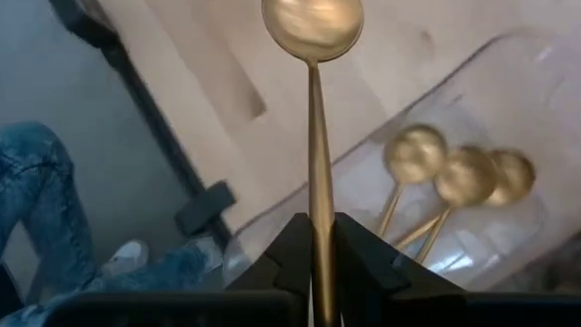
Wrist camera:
In camera coordinates, point (x=566, y=14) has a depth of 11.8 inches.
From the lens, point (x=552, y=222) is about 11.0 inches away.
The distance separating point (x=311, y=45) and point (x=1, y=86) is roughly 40.4 inches.
The front-to-back separation from point (x=311, y=45) back to point (x=198, y=219) is 6.7 inches.
The range from the camera to point (x=1, y=99) is 32.0 inches.
Point (x=552, y=222) lies at a distance from point (x=198, y=219) of about 12.6 inches.
